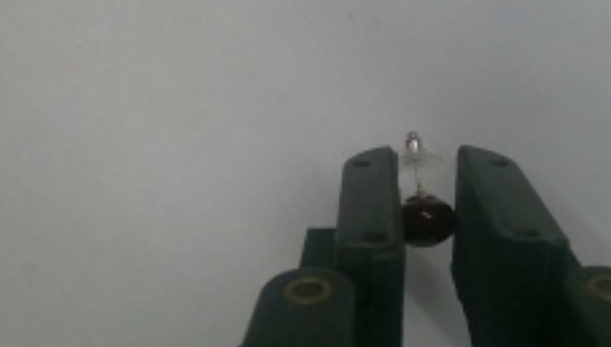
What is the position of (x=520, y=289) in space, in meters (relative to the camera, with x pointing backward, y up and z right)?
(-0.073, -0.015, 0.028)

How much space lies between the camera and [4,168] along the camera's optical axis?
0.13 metres

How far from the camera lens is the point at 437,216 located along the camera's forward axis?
0.305 ft

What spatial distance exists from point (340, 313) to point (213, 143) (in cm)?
6.9

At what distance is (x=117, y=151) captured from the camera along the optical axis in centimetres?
13.0

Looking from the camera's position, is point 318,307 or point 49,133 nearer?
point 318,307

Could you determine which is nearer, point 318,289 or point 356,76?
point 318,289

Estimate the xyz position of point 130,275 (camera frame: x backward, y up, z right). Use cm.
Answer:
(-12.7, -2.1, -3.6)

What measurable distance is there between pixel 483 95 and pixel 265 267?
0.06 m

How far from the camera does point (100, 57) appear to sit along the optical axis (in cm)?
13.3

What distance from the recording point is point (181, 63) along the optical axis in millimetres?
131

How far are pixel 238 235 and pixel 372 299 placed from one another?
0.06 m

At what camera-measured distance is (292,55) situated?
5.08 inches

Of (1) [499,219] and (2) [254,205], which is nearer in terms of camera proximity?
(1) [499,219]

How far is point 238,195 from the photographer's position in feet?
0.41

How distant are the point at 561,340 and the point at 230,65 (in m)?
0.09

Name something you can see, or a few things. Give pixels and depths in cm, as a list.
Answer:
- white bench [60,39]: 13.4 cm

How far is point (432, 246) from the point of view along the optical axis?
9.4cm
